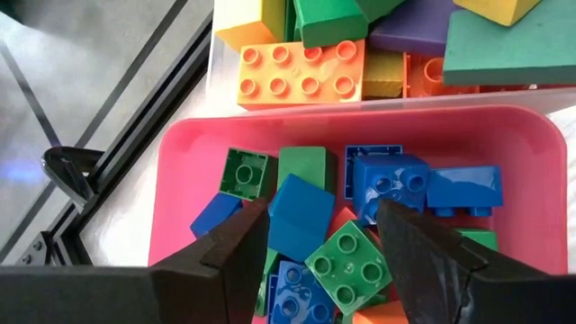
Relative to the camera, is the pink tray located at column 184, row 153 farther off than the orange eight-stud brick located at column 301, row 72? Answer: Yes.
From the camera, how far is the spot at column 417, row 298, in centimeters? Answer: Somewhere near 7.7 centimeters.
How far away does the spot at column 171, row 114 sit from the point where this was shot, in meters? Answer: The camera is 0.257 meters from the spot at column 171, row 114.
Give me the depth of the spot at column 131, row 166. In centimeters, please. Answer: Its depth is about 27.0 centimeters.
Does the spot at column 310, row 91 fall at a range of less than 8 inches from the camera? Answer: Yes.
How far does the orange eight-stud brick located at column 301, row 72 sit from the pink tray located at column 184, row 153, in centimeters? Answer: ~9.1 centimeters
